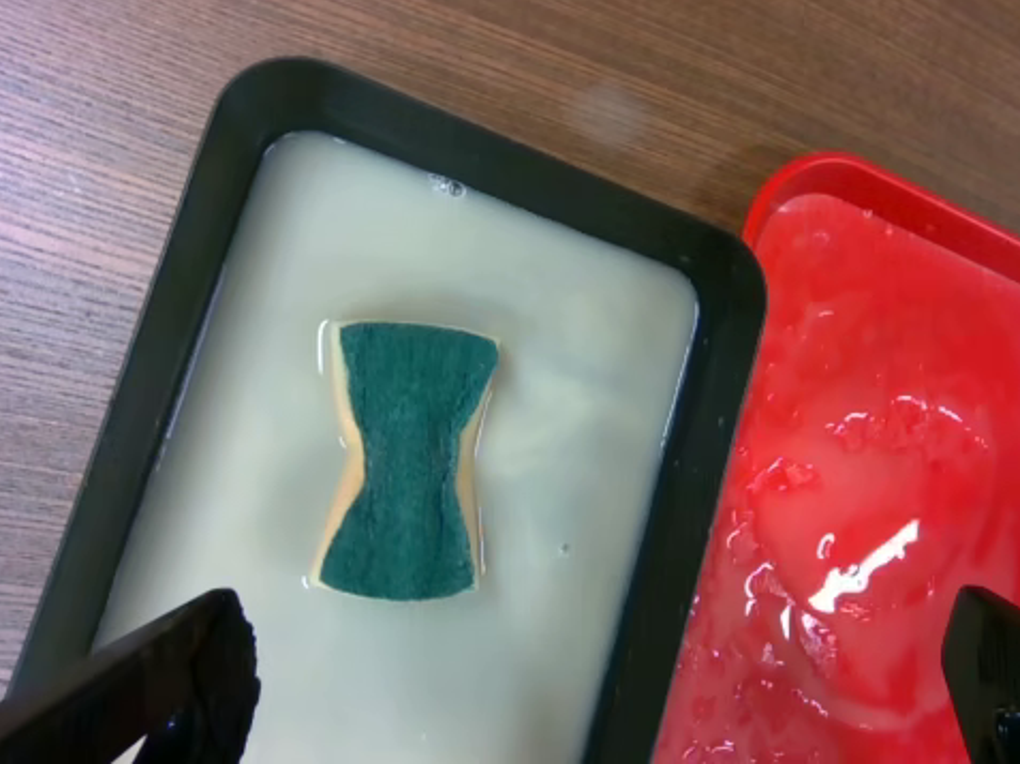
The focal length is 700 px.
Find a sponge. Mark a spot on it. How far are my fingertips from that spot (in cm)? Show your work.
Where the fingertips would meet: pixel (593, 626), depth ≈ 9.5 cm
Sponge: pixel (411, 486), depth ≈ 22.0 cm
Forward = object depth − fingertip depth = 22.0 − 9.5 = 12.5 cm
Right of the fingertips ≈ -5.9 cm
Down from the fingertips ≈ 0.0 cm
Straight-line distance = √(forward² + right² + down²) = √(12.5² + (-5.9)² + 0.0²) = 13.8 cm
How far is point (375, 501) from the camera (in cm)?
21.7
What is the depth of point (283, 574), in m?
0.232
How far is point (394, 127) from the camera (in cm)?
22.7
